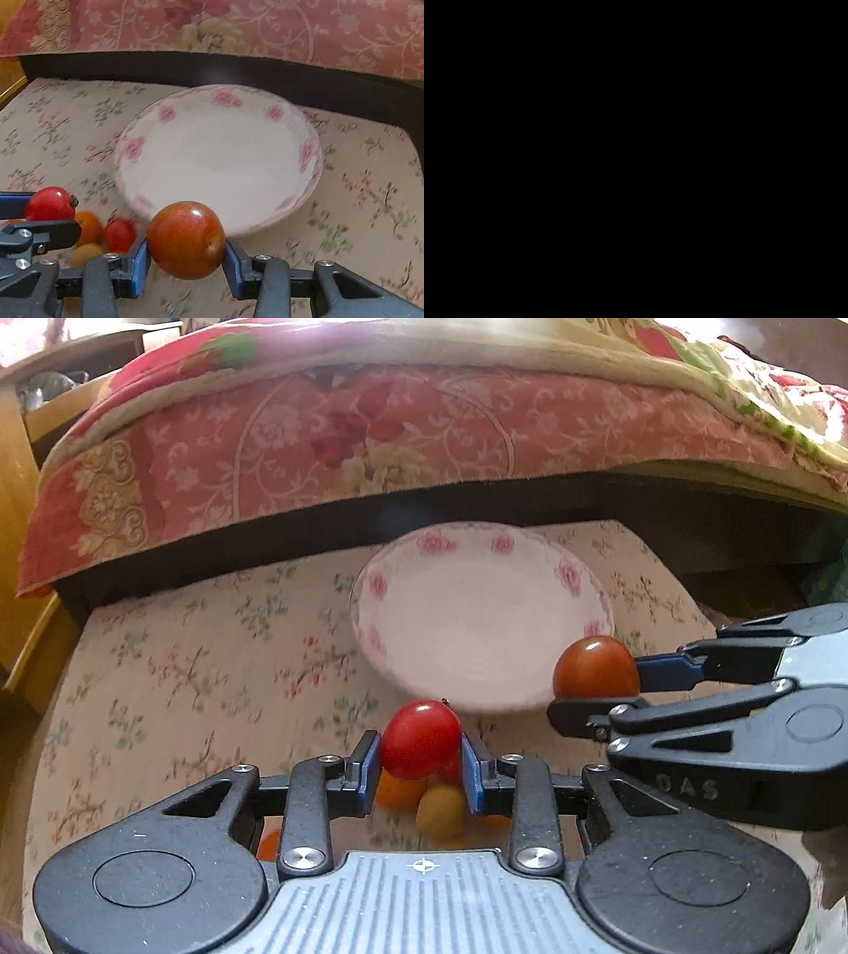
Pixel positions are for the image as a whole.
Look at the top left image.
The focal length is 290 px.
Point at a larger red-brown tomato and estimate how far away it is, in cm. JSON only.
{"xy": [186, 239], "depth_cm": 12.0}
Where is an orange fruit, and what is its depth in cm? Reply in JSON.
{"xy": [89, 227], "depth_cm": 22.0}
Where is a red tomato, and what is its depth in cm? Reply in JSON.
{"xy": [120, 234], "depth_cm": 21.0}
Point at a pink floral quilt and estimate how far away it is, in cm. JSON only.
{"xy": [241, 7], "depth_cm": 27.6}
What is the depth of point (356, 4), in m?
0.22
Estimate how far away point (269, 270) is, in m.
0.09
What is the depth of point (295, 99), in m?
0.31
